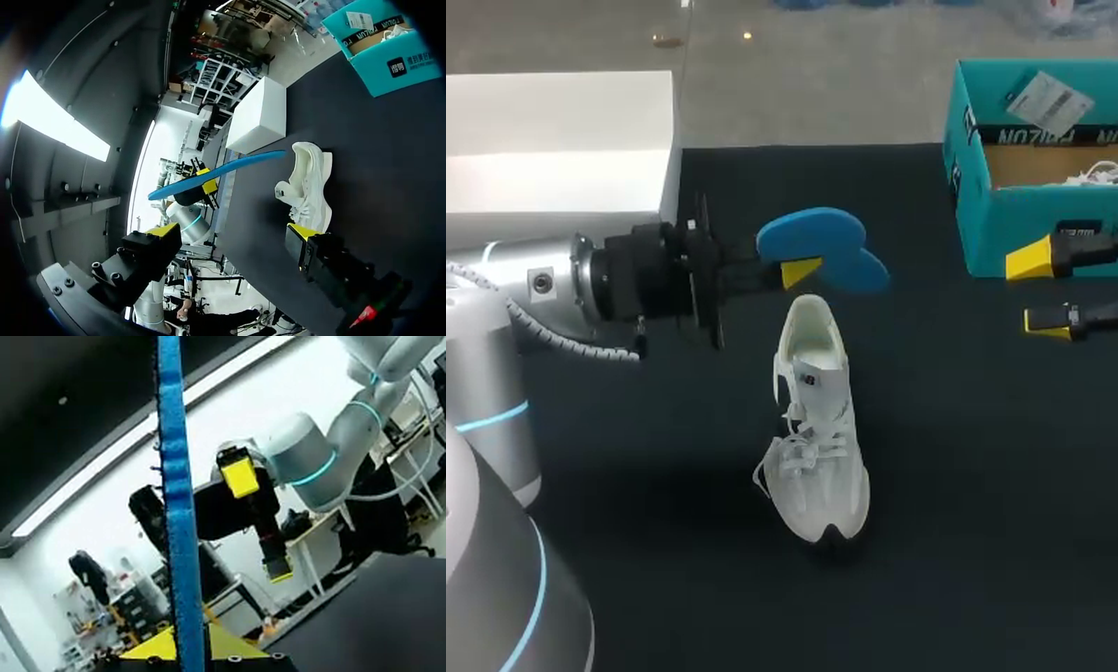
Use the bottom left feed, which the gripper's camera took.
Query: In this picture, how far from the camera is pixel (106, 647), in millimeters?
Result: Pixel (106, 647) lies at roughly 3052 mm from the camera.
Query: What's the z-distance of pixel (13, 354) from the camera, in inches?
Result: Pixel (13, 354) has a depth from the camera of 76 in.
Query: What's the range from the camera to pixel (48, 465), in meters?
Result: In camera coordinates, pixel (48, 465) has a depth of 3.00 m.
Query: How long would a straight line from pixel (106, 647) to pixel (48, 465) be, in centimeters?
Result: The vector from pixel (106, 647) to pixel (48, 465) has a length of 215 cm.
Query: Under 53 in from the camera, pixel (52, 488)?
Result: No.
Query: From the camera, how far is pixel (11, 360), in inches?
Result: The range from the camera to pixel (11, 360) is 78 in.
